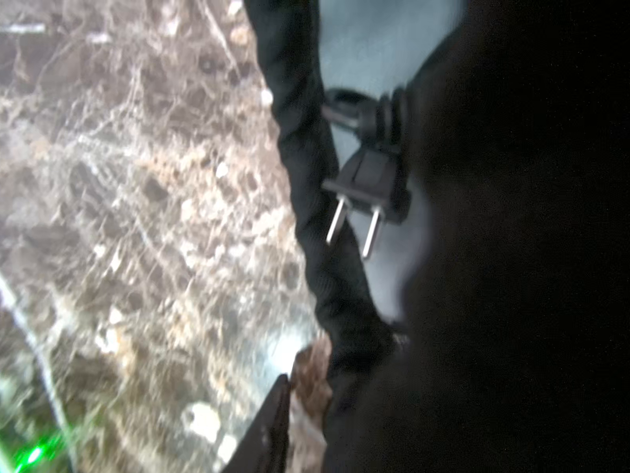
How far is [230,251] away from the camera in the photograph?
112 millimetres

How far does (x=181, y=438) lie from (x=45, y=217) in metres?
0.113

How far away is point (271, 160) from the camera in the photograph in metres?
0.112

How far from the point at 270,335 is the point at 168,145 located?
0.293ft

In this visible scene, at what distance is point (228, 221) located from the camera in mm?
113

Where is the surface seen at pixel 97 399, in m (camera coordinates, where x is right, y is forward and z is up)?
(-0.093, 0.119, -0.065)

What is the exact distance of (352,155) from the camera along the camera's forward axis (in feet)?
0.328

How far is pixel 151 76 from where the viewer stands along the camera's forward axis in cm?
12.6

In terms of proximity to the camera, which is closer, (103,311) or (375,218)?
(375,218)

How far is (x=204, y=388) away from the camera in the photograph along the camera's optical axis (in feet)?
0.360

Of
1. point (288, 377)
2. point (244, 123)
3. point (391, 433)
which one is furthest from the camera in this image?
point (244, 123)

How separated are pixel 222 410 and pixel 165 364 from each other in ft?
0.099

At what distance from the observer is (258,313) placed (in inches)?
4.25

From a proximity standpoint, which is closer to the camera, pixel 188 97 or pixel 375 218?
pixel 375 218

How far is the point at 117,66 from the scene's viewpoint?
0.426ft

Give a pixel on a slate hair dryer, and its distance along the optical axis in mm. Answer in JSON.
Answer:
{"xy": [362, 49], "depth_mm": 108}

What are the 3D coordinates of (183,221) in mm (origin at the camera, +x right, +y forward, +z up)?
(-56, 117, 6)

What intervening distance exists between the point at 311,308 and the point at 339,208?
3.8 cm
